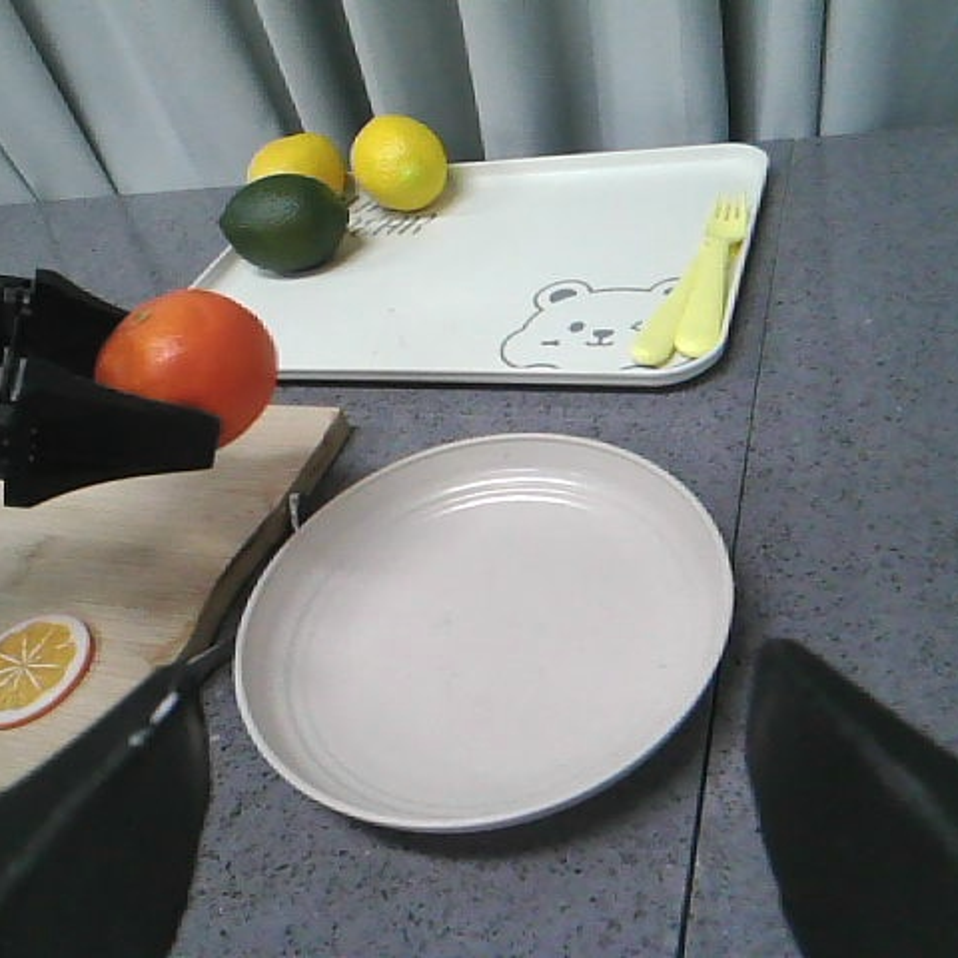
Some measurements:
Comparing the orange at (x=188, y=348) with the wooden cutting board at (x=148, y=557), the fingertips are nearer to the orange.
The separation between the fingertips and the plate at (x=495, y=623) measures 11 in.
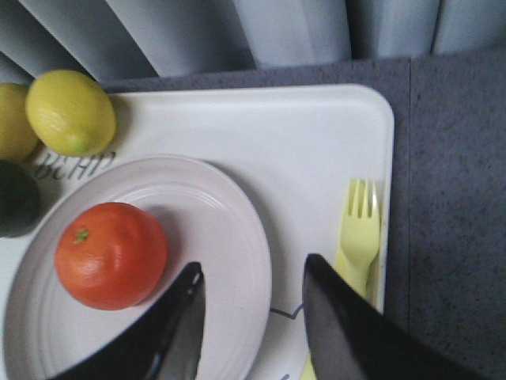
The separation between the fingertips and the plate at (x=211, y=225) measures 7 in.
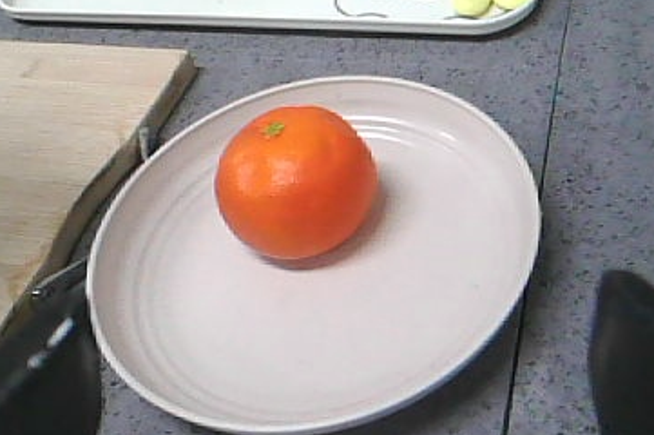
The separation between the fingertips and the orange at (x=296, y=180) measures 10 in.
